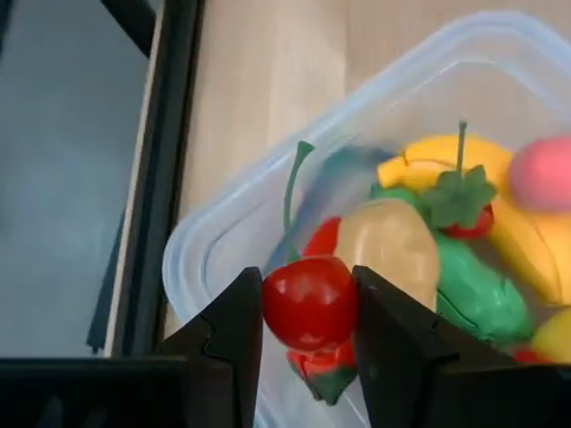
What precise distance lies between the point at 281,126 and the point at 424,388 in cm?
19.3

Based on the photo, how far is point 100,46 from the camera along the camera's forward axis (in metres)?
1.367

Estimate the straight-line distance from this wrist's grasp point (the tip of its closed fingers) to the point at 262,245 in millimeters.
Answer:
105

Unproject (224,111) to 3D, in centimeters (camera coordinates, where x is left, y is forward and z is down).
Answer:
(3.9, 24.6, -6.6)

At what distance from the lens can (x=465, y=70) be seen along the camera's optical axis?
0.484ft

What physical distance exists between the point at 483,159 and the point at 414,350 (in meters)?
0.120

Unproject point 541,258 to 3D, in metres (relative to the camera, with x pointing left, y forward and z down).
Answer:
(-0.101, 0.155, 0.018)

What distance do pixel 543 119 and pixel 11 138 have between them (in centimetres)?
161.8

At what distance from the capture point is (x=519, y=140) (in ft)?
0.506

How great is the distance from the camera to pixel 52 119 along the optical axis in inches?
52.15

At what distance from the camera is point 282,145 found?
14.9cm

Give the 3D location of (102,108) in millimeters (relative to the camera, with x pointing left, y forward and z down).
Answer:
(629, 1301, -362)

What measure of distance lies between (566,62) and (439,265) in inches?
3.32

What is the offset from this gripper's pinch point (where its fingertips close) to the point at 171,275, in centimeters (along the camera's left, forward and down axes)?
(4.9, 3.4, 0.3)

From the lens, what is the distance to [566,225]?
151mm

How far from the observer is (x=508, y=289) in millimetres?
153

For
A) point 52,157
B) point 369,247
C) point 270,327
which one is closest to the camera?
point 270,327

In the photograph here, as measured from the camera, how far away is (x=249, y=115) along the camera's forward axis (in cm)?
24.1

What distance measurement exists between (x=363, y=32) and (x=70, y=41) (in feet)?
5.010

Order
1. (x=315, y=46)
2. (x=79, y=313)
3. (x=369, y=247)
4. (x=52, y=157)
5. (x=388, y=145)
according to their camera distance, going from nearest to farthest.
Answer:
(x=369, y=247) < (x=388, y=145) < (x=315, y=46) < (x=79, y=313) < (x=52, y=157)

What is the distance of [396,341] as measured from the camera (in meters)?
0.070

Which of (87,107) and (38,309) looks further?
(87,107)

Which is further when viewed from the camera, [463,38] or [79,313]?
[79,313]

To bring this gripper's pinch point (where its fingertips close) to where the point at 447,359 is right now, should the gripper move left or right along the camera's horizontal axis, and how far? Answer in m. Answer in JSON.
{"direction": "right", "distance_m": 0.019}

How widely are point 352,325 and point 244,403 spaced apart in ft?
0.108

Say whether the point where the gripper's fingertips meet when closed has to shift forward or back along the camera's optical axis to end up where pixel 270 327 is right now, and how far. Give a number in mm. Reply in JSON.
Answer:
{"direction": "back", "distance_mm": 18}

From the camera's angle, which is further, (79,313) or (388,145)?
(79,313)
